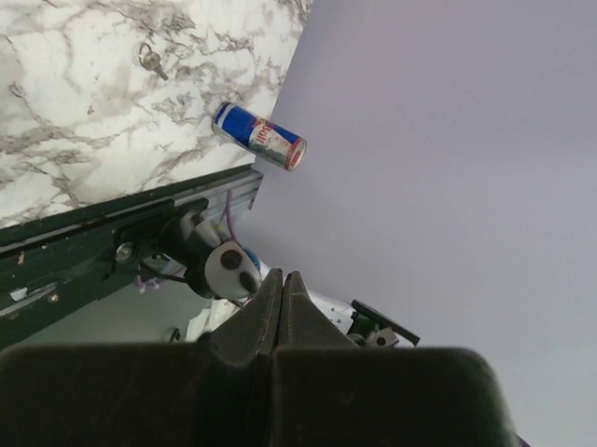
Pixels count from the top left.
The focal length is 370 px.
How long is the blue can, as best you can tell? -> 13.9 centimeters
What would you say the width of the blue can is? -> 5.0 centimeters
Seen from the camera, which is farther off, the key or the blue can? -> the blue can
